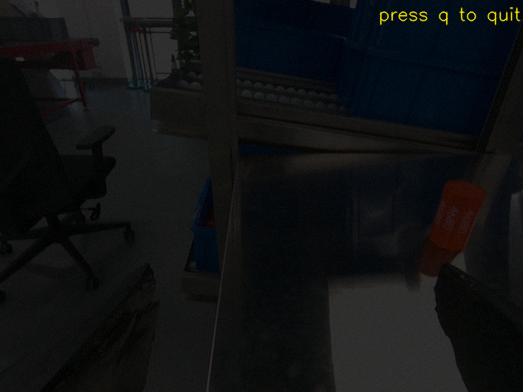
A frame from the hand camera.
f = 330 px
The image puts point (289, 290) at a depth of 36.0 cm.
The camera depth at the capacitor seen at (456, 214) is 41.4 cm.
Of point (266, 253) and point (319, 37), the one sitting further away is point (319, 37).
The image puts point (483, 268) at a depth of 41.1 cm.
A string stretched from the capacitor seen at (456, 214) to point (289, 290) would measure 23.6 cm.
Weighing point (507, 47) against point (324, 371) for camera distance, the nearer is point (324, 371).
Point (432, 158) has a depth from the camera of 73.1 cm.
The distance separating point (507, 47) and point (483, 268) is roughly 57.8 cm.
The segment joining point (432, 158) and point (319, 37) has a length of 65.5 cm.
